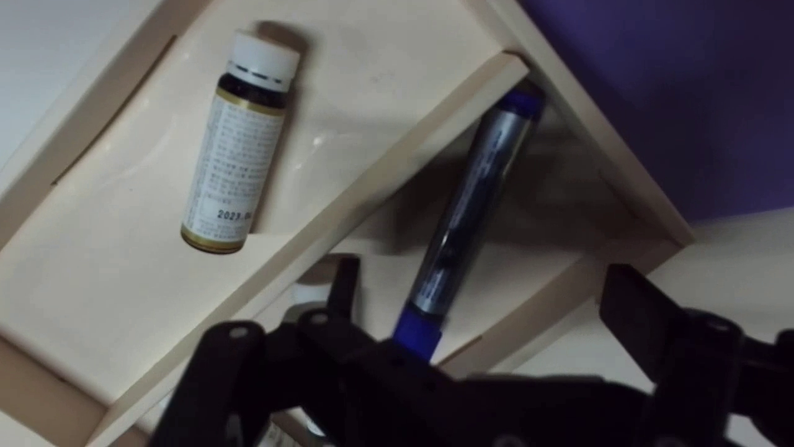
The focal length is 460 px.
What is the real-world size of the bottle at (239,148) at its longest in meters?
0.077 m.
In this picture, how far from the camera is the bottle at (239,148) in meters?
0.154 m.
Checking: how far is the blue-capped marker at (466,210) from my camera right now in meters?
0.170 m.
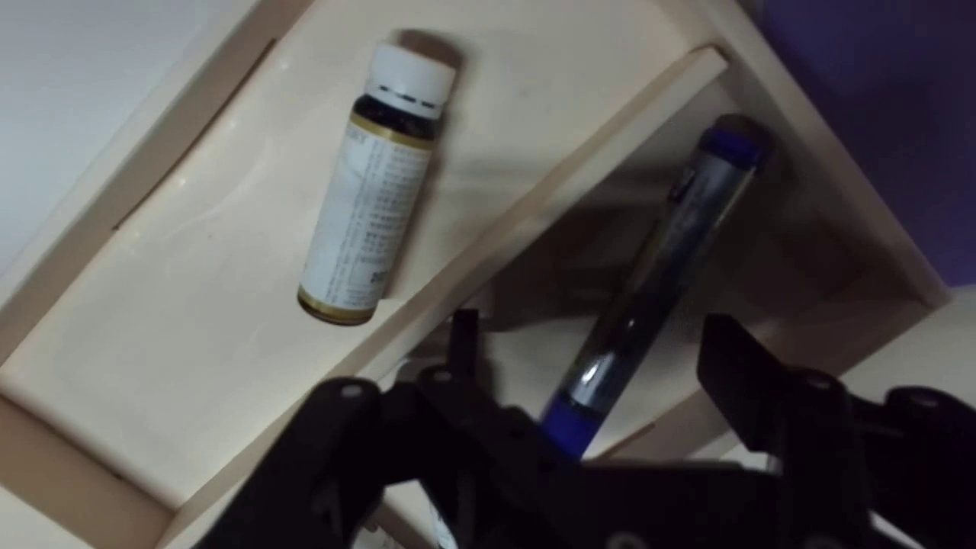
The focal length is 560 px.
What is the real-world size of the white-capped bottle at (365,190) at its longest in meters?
0.078 m.
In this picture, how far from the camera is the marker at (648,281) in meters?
0.165 m.
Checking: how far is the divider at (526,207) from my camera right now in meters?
0.165 m.
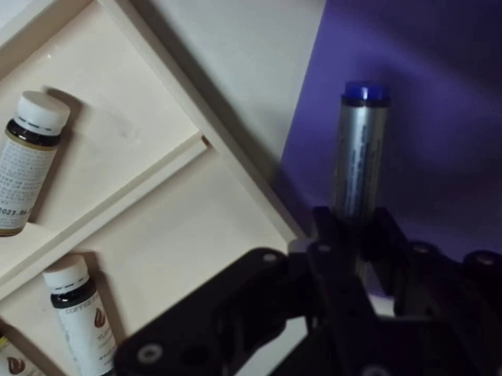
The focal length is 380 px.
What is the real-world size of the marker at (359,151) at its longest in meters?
0.059 m.
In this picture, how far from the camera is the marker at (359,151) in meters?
0.152 m.
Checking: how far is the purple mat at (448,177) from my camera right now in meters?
0.222 m.
